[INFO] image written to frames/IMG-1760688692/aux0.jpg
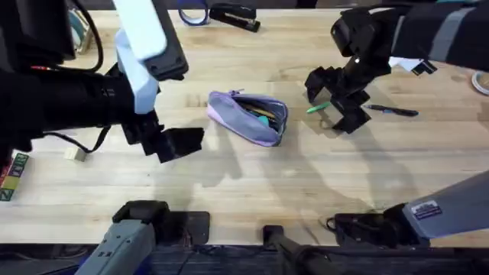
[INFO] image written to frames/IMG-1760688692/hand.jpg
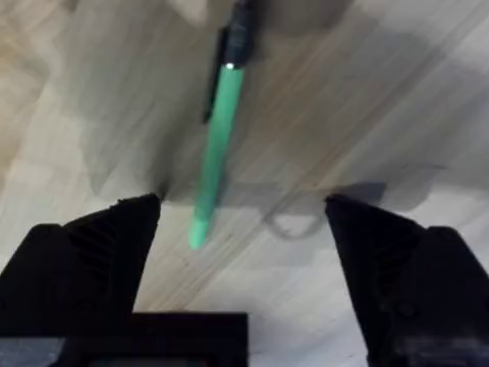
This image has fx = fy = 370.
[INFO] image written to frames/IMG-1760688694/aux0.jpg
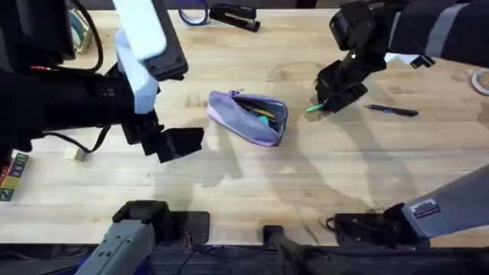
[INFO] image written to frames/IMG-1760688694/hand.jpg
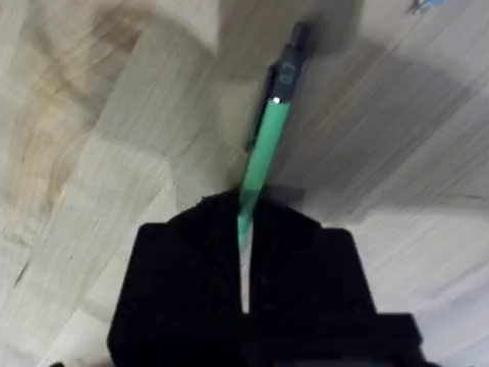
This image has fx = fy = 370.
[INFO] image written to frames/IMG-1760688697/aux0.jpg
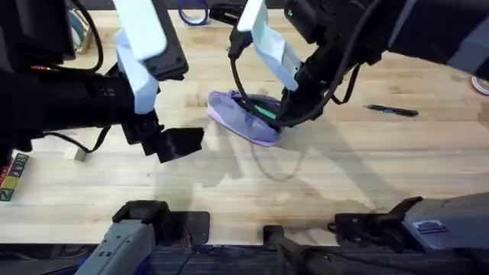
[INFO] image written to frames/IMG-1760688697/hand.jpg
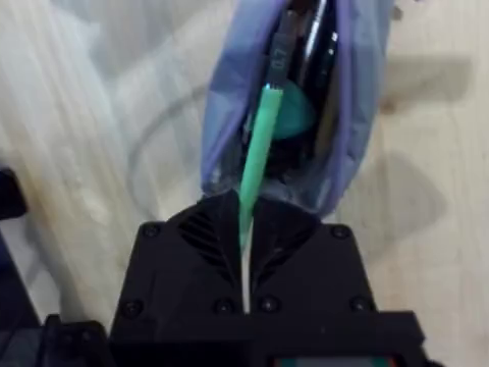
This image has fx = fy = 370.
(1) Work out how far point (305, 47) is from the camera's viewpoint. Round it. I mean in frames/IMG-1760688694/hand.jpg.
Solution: The camera is separated from point (305, 47) by 16 centimeters.
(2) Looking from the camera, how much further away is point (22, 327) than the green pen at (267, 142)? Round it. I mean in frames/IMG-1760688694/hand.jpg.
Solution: With the green pen at (267, 142) set to zero depth, point (22, 327) sits at 11 centimeters.
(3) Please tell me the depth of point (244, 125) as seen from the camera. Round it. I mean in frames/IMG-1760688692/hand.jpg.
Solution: The range from the camera to point (244, 125) is 18 centimeters.
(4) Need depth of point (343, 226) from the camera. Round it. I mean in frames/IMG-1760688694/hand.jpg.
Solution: Point (343, 226) has a depth from the camera of 21 centimeters.
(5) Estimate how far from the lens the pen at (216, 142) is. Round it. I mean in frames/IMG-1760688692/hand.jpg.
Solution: The photo places the pen at (216, 142) at a depth of 18 centimeters.
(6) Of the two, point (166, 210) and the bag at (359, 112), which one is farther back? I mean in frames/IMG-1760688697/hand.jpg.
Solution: Of the two, point (166, 210) and the bag at (359, 112), the farther is point (166, 210).
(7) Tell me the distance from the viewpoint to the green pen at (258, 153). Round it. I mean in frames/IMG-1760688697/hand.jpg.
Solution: The estimated depth of the green pen at (258, 153) from the camera is 19 centimeters.
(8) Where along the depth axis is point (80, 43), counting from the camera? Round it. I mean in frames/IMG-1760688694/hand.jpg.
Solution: Along the camera's viewing axis, point (80, 43) is 16 centimeters out.
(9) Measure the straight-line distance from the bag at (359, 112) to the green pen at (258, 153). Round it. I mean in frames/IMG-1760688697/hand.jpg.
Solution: The bag at (359, 112) and the green pen at (258, 153) are 5 centimeters apart.
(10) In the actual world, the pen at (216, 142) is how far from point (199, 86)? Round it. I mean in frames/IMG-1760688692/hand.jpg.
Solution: Straight-line distance, the pen at (216, 142) to point (199, 86): 3 centimeters.
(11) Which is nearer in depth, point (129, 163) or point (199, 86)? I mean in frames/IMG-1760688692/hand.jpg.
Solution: Point (129, 163) and point (199, 86) differ in depth, and the closer of them is point (199, 86).
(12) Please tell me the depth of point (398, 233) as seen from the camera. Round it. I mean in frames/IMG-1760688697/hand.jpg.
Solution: In camera coordinates, point (398, 233) has a depth of 30 centimeters.
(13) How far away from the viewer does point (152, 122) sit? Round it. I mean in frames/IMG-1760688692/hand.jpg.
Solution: In camera coordinates, point (152, 122) has a depth of 18 centimeters.
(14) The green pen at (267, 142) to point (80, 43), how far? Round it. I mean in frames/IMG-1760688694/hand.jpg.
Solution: The distance separating the green pen at (267, 142) and point (80, 43) is roughly 9 centimeters.
